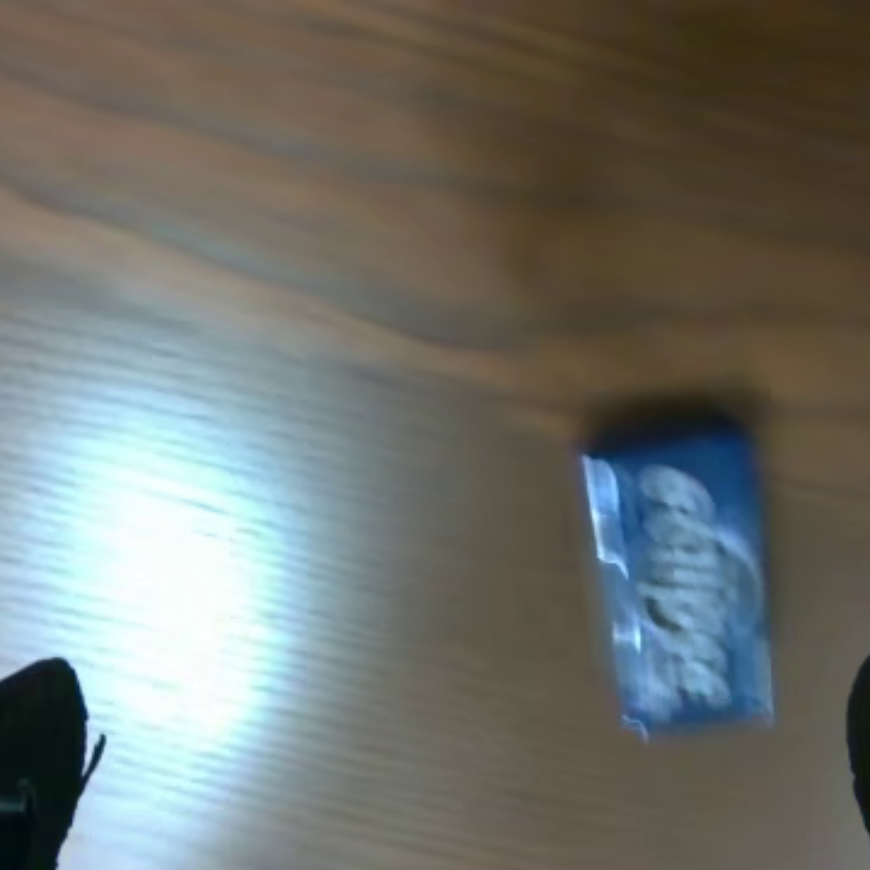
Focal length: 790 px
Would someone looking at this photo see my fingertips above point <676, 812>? yes
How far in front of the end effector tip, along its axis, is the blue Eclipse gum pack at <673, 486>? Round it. about 9 cm
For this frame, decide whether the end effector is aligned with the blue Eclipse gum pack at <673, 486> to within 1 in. no
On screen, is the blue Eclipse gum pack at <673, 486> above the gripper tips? yes
